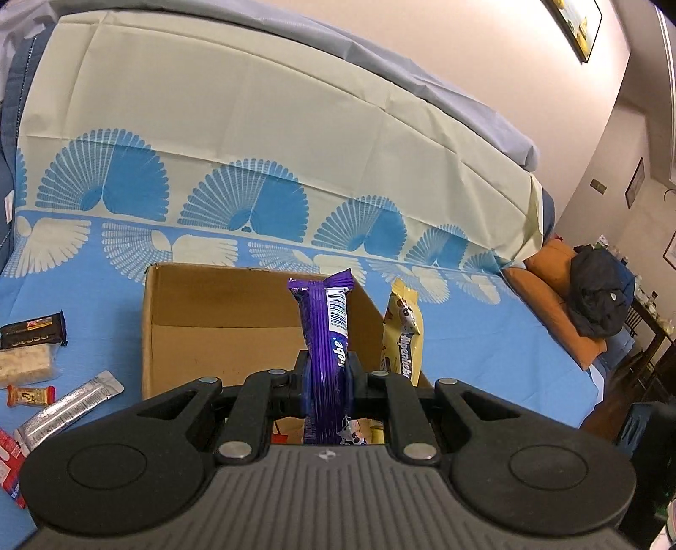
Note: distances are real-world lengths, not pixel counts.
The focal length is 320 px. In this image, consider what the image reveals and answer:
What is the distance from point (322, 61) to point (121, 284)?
0.556 m

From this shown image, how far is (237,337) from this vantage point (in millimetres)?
412

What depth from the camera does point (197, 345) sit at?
373 millimetres

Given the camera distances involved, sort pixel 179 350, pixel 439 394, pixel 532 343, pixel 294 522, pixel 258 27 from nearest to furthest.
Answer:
pixel 294 522
pixel 439 394
pixel 179 350
pixel 258 27
pixel 532 343

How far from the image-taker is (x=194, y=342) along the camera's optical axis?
0.374 meters

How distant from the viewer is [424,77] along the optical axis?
2.239 feet

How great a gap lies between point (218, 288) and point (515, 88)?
1.205 meters

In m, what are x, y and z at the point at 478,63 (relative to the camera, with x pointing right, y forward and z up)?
(0.480, 0.745, 0.707)

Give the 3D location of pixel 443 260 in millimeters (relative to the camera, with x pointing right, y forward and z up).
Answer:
(364, 958, 73)

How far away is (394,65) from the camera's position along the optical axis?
604 millimetres

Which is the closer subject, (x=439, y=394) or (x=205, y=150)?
(x=439, y=394)

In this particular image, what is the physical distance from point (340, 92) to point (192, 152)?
323 millimetres

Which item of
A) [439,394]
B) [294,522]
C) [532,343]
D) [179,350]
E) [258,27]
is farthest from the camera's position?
[532,343]

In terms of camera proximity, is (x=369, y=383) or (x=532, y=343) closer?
(x=369, y=383)

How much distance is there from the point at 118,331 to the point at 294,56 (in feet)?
1.860

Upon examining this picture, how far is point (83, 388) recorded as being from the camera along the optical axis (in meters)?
0.268

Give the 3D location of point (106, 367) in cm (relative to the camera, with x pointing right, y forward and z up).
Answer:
(-27.8, 30.9, -10.4)

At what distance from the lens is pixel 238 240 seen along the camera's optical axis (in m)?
0.613

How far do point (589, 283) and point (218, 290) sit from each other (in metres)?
1.254

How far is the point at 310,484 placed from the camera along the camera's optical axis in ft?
0.166

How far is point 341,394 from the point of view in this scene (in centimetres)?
13.2

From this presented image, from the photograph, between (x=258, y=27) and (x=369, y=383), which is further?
(x=258, y=27)

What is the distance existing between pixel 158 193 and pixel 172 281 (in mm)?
265
